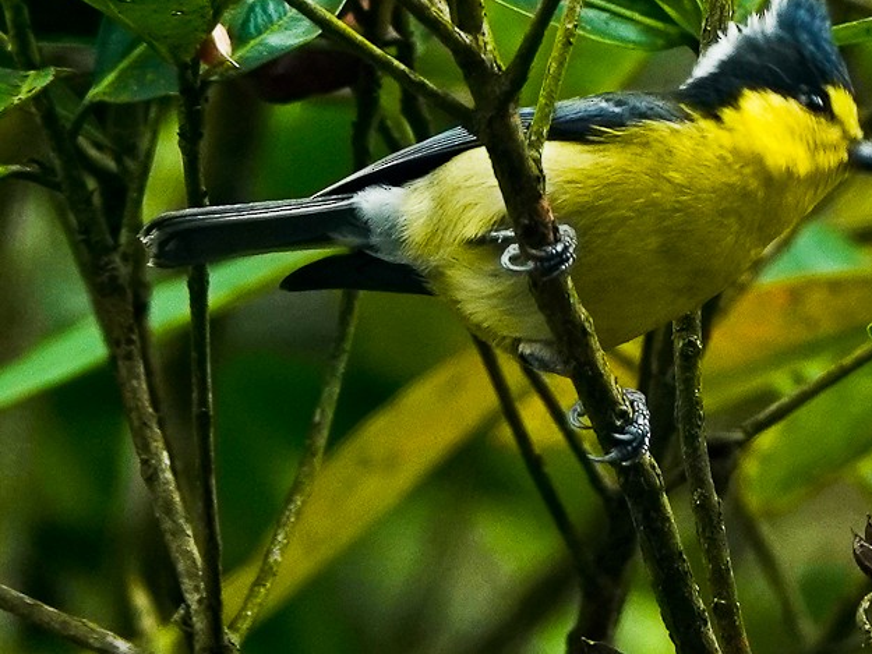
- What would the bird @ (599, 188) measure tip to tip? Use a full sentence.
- Taking its longest dimension, the bird @ (599, 188) measures about 12.8 cm.
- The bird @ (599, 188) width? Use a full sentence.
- The real-world width of the bird @ (599, 188) is close to 4.3 cm.
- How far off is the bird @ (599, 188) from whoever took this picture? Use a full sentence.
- The camera's distance to the bird @ (599, 188) comes out to 42.2 cm.
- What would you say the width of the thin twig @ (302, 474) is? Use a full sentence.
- The thin twig @ (302, 474) measures 0.3 cm across.
